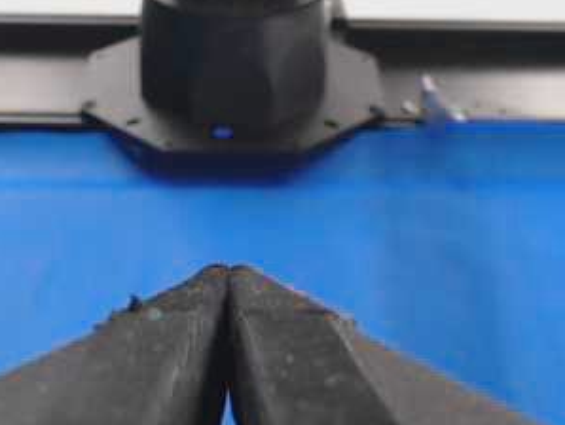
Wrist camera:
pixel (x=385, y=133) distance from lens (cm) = 79.2
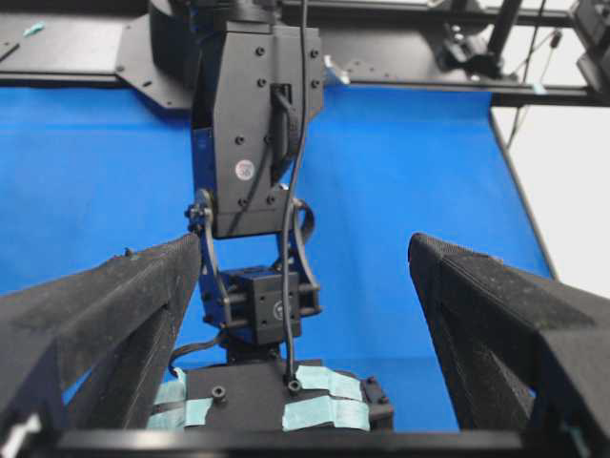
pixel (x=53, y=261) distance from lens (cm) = 51.5
